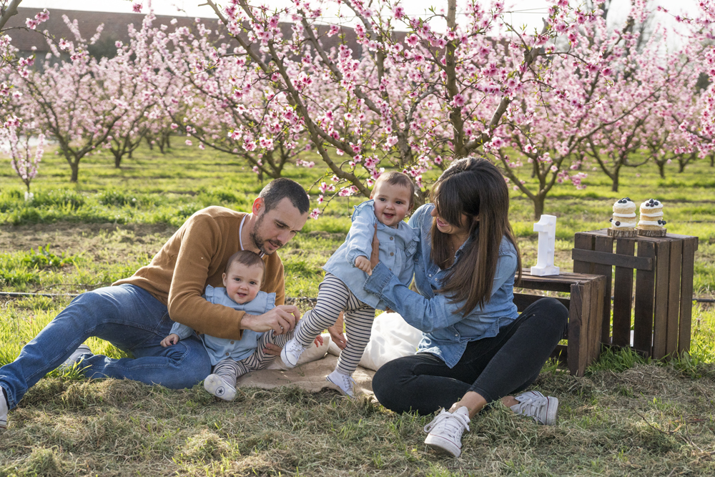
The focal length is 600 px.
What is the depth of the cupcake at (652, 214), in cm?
349.0
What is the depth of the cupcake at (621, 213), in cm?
351.0
